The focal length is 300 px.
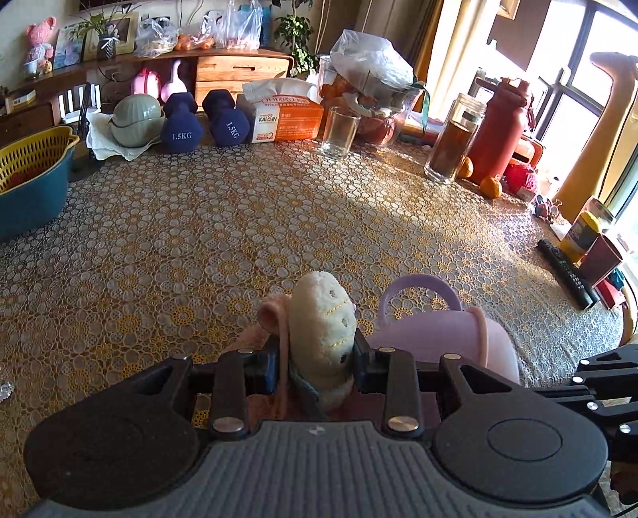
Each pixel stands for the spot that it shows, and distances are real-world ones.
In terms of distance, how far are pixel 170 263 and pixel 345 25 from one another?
1876mm

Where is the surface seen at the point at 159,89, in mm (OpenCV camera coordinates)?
(-843, -952, 1238)

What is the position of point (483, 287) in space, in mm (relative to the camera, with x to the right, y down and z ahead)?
(214, 27, 337)

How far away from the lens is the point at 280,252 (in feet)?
0.99

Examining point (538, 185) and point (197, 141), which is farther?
point (538, 185)

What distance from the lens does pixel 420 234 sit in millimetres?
378

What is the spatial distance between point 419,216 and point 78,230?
1.457ft

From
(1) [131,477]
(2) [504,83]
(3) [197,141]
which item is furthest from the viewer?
(2) [504,83]

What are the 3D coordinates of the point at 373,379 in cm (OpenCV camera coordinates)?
(1.9, 3.8, 9.4)

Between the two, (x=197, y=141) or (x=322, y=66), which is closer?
(x=197, y=141)

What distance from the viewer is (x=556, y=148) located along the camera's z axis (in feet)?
6.56

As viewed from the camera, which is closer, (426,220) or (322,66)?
(426,220)

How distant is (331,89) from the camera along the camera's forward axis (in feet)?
1.72

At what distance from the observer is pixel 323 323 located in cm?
12.0

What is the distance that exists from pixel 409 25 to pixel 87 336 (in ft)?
6.15

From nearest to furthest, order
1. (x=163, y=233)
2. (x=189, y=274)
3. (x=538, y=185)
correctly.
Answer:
(x=189, y=274) < (x=163, y=233) < (x=538, y=185)

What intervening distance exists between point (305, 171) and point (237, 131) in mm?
126

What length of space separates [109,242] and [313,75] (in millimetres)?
1608

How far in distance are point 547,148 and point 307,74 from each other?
2382 mm

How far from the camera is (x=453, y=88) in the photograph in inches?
55.89

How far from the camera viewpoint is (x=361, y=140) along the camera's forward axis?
560mm

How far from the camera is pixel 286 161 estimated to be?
1.424 feet

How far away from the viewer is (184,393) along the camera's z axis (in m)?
0.07
